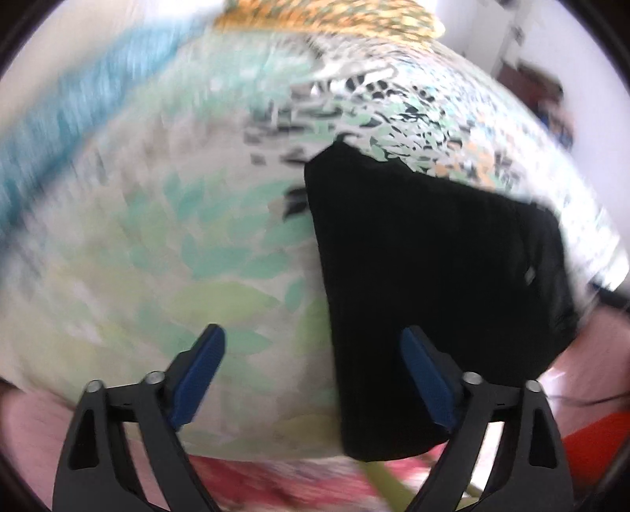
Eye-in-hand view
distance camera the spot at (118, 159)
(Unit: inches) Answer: 10.8 in
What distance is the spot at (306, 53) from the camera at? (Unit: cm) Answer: 48.9 cm
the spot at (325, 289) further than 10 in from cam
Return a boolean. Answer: False
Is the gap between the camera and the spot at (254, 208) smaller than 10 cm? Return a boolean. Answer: False
